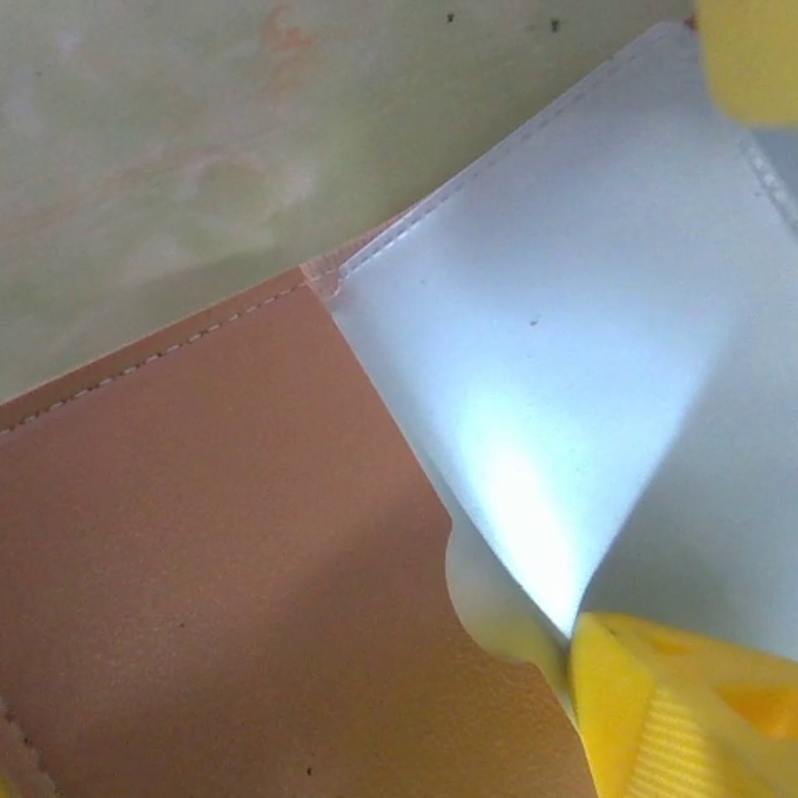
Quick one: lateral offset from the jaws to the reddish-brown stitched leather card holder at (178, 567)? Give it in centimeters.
left by 1.7 centimeters
